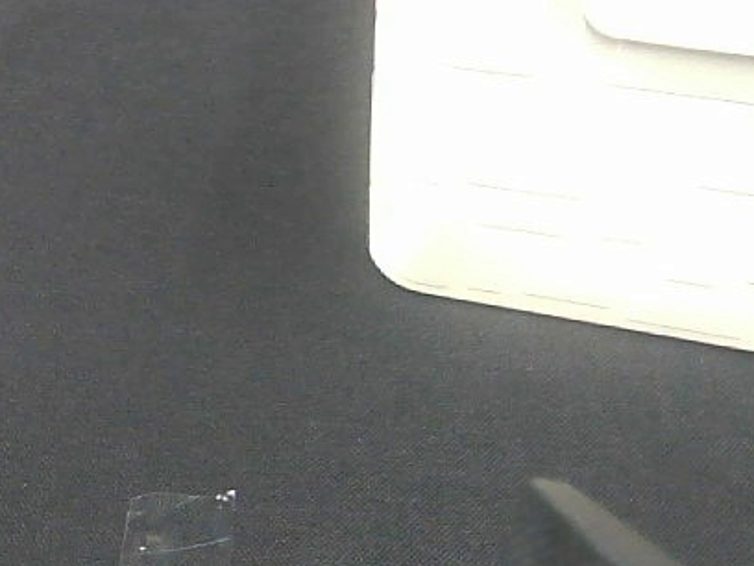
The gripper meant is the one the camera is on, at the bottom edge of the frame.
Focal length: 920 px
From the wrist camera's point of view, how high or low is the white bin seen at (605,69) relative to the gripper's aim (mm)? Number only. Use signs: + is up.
+35

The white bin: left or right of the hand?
right

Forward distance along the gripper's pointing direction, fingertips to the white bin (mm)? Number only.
221

